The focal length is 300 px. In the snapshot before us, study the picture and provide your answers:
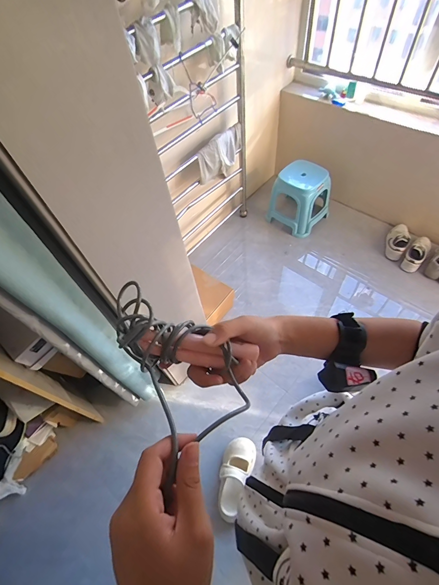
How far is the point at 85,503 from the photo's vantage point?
120.1cm

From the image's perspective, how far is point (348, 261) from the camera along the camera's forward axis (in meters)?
1.787

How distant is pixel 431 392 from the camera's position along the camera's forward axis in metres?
0.229

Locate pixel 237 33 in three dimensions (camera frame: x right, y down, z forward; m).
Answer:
(0.067, -0.951, 1.100)

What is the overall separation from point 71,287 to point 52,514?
1097mm

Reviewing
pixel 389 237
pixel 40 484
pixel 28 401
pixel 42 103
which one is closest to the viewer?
pixel 42 103

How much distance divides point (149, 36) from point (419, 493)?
1.183m

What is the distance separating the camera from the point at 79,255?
2.055ft

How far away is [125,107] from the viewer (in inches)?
20.15

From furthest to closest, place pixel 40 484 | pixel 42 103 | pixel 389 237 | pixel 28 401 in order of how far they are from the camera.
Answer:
pixel 389 237
pixel 40 484
pixel 28 401
pixel 42 103

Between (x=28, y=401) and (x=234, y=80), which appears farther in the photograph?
(x=234, y=80)

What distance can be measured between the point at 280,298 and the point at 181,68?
107.9 centimetres

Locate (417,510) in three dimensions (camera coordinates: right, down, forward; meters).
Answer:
(0.120, 0.132, 0.182)

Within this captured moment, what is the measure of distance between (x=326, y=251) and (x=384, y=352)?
1534mm

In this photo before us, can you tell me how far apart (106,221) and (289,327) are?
0.461 meters

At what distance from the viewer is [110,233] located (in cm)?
65.6

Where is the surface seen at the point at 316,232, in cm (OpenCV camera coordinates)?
(58.8, -36.1, 181.1)

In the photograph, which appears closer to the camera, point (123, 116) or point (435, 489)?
point (435, 489)

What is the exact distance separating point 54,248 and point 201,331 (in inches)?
16.90

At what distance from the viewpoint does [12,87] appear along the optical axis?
1.315ft

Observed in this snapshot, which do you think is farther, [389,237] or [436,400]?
[389,237]

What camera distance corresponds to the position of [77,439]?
4.315 ft

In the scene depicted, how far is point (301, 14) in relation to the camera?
146.3 centimetres
